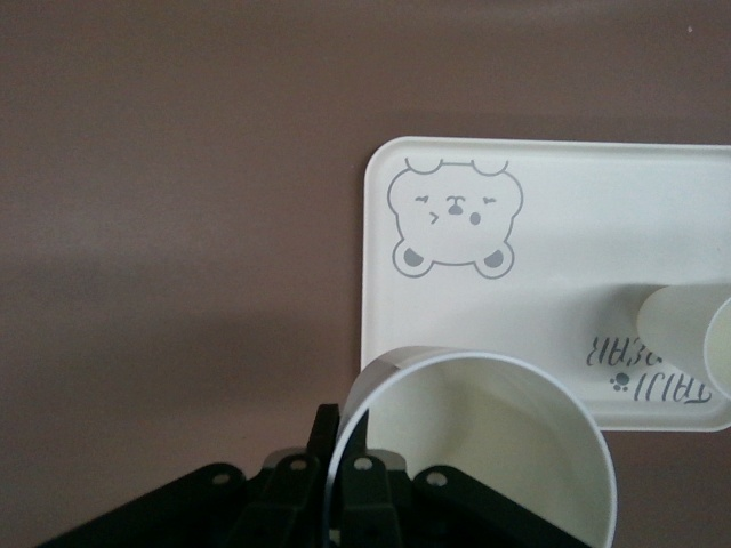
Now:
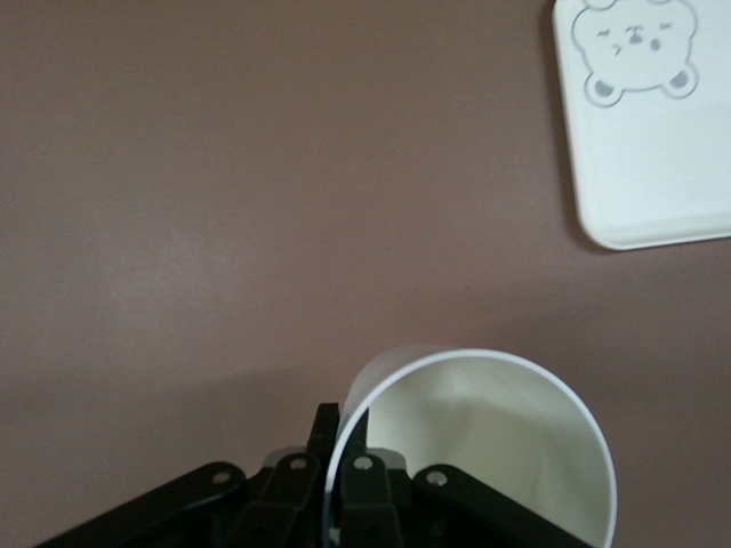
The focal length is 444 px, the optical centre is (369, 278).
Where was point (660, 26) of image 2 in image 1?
[484, 200]
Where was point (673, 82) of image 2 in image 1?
[487, 261]
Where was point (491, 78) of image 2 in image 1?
[296, 230]
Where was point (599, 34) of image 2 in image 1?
[416, 200]
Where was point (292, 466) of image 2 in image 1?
on the gripper
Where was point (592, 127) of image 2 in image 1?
[394, 296]
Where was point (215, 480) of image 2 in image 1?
on the gripper
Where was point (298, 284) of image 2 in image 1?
[76, 413]
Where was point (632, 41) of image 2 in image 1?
[450, 212]
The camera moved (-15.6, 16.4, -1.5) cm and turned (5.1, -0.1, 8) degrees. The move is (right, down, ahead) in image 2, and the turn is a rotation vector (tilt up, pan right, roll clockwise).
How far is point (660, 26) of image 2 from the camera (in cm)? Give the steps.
Match in image 1: (484, 200)
Lens distortion: small
Corrected for the turn = (484, 200) rotated by (-5.1, 0.1, -8) degrees = (474, 225)
Parallax in y = 225 - 26 = 199 px
Pixels from centre = 225 - 278 = -53 px
Depth = (focal length × move down - pixels from centre × move ahead) / parallax = (444 × 16.4 - (-53) × (-1.5)) / 199 = (7281.6 - 79.5) / 199 = 7202.1 / 199 = 36.2 cm
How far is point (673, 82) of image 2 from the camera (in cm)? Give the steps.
Match in image 1: (487, 261)
Lens distortion: small
Corrected for the turn = (487, 261) rotated by (-5.1, 0.1, -8) degrees = (487, 284)
Parallax in y = 284 - 82 = 202 px
Pixels from centre = 284 - 278 = 6 px
Depth = (focal length × move down - pixels from centre × move ahead) / parallax = (444 × 16.4 - 6 × (-1.5)) / 202 = (7281.6 - (-9)) / 202 = 7290.6 / 202 = 36.1 cm
